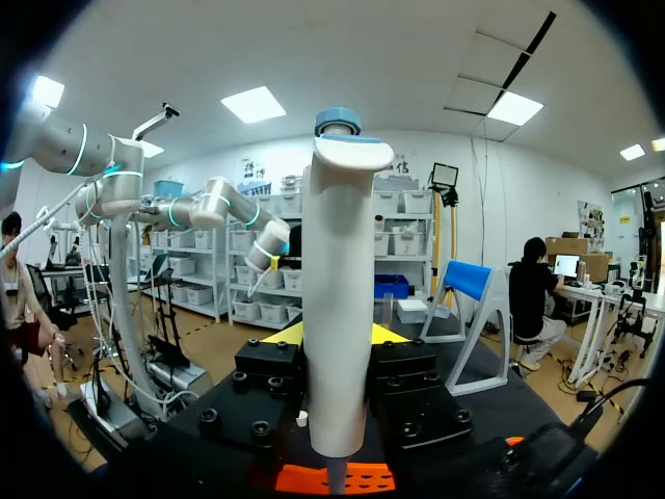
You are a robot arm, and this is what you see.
1. The spot at pixel <216, 169> is how far from the camera? Roughly is fine. Say it as you would aloud.
Ten feet
2. The spot at pixel <242, 162> is how far from the camera? Roughly is fine. Say it as you would aloud.
Ten feet
3. Estimate depth: the spot at pixel <508, 136>. Roughly is fine. Say it as you would aloud.
Seven feet
4. Less than 20 feet between the lens and the spot at pixel <173, 154>?
Yes
